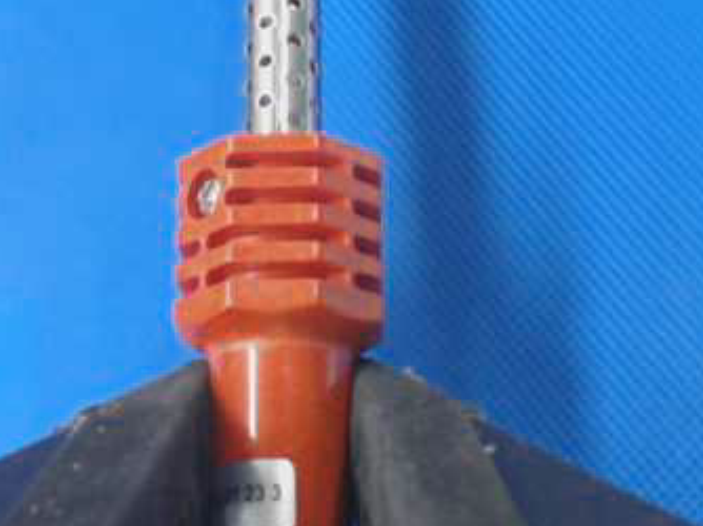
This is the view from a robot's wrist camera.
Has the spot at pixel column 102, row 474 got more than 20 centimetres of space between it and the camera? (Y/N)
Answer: N.
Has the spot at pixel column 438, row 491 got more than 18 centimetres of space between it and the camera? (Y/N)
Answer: N.
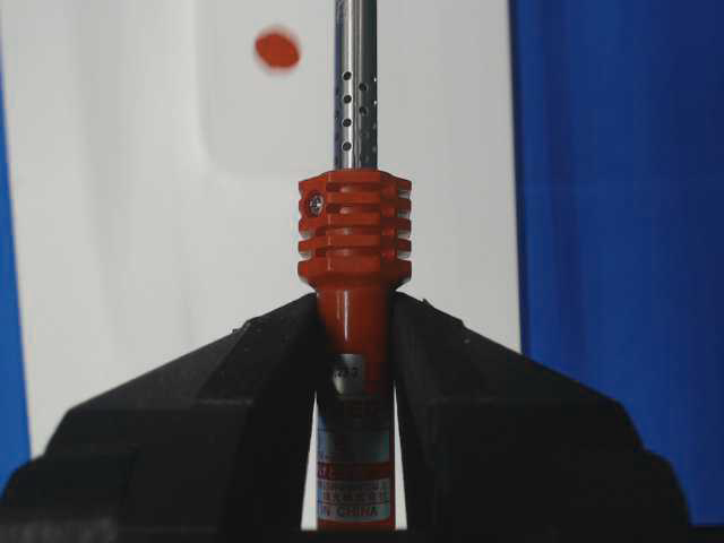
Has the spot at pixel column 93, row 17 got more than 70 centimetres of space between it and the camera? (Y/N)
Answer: N.
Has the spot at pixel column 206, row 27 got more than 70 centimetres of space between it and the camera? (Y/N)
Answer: N.
